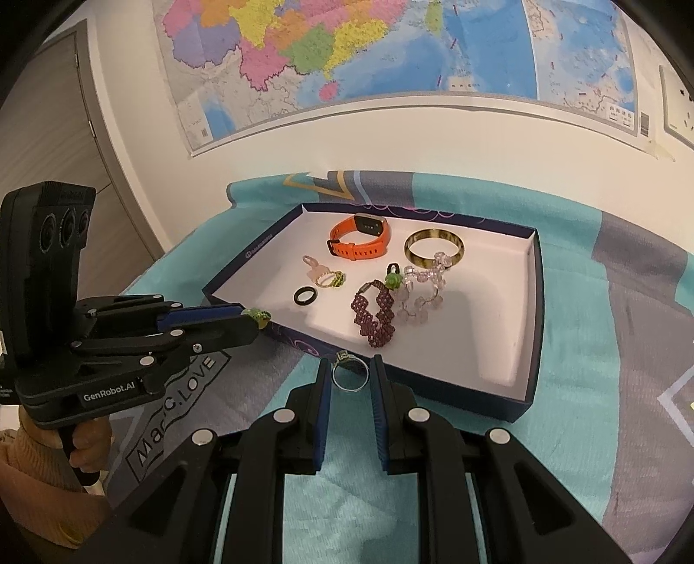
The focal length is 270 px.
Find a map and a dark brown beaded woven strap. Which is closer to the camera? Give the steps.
Map: pixel (230, 94), depth ≈ 36.9 cm
Dark brown beaded woven strap: pixel (379, 329), depth ≈ 20.2 cm
Comparison: 20.2 < 36.9
Closer: dark brown beaded woven strap
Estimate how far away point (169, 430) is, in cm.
17.1
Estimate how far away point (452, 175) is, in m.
0.299
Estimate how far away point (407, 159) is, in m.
0.320
